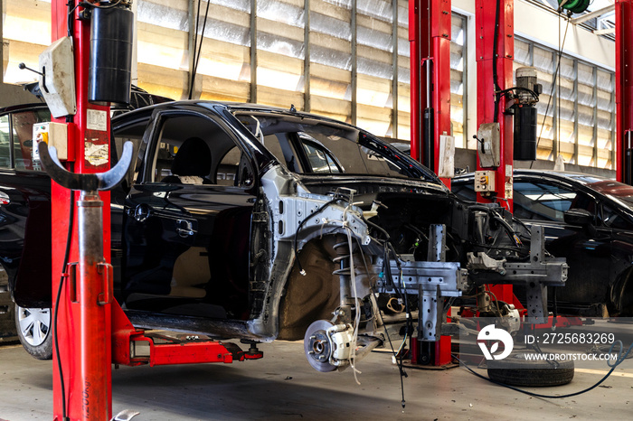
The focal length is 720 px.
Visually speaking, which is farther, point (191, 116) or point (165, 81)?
point (165, 81)

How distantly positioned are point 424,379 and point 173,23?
6.51 m

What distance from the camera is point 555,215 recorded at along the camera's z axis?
6.54m

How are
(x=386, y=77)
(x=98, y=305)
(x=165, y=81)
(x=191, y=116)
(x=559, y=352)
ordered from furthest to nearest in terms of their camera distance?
(x=386, y=77) > (x=165, y=81) > (x=559, y=352) > (x=191, y=116) > (x=98, y=305)

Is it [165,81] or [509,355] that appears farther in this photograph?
[165,81]

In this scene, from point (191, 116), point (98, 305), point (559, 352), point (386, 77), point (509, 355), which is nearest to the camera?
point (98, 305)

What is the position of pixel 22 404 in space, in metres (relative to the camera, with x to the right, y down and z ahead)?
(-1.92, 1.26, 4.69)

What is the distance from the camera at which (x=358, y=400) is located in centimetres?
490

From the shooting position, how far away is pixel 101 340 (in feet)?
12.0

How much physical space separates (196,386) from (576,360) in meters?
3.29

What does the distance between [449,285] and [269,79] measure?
8.03 meters

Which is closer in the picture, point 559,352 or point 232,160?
point 232,160

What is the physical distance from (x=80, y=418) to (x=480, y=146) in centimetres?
435

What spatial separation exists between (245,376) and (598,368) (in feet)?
9.86

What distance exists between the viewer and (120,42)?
3.60m

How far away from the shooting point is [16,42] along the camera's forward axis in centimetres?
818

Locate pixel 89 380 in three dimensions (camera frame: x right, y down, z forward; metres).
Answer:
(-1.12, 0.84, 3.57)

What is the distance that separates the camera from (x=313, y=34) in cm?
1195

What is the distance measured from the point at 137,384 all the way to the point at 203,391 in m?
0.60

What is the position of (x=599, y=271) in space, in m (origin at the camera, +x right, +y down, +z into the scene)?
(2.43, 0.52, 6.18)

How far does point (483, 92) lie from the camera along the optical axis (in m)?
6.78

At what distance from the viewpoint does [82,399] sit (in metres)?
3.58

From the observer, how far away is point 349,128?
16.4 feet
